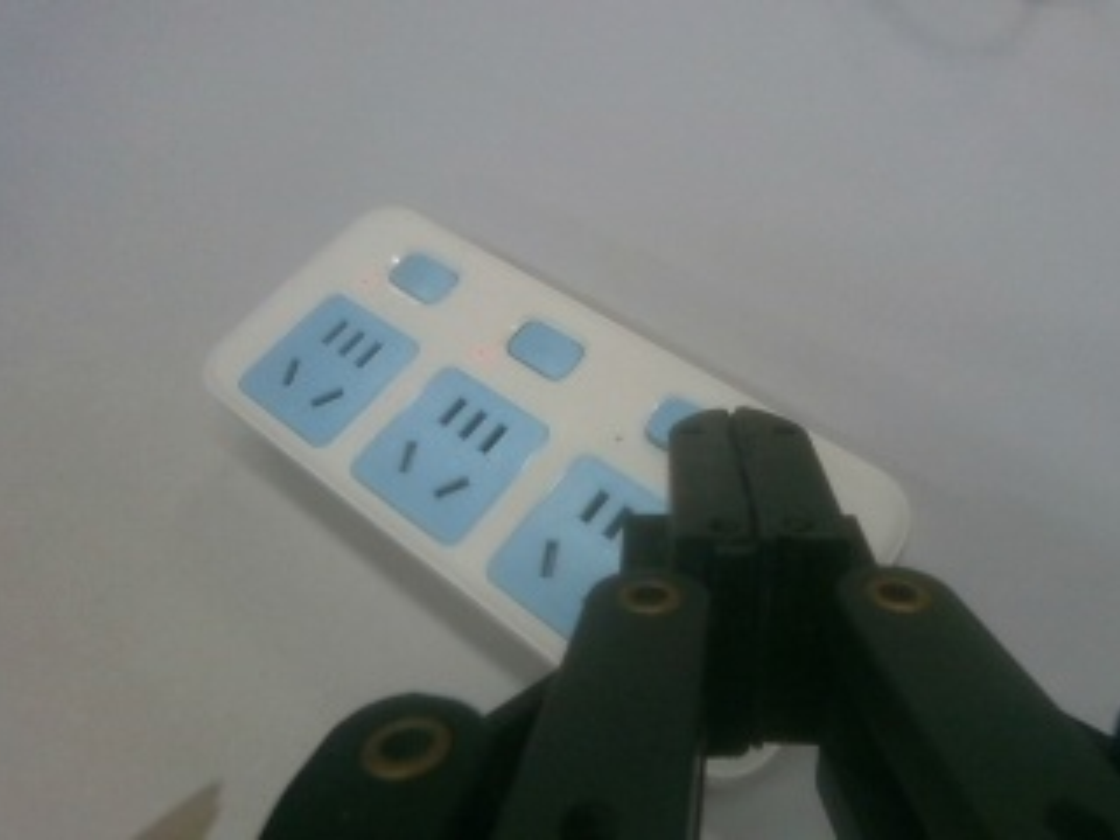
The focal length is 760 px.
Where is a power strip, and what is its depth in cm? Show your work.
Location: (477, 407)
Opposite edges: (373, 521), (556, 291)
Apparent size = sqrt((556 - 373)^2 + (521 - 291)^2) = 294 px
Real size ≈ 7.0 cm
Distance = focal length * real size / apparent size = 760 * 7.0 / 294 = 18.1 cm
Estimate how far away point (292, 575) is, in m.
0.192
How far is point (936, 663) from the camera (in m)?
0.063
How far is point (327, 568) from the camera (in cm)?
19.2
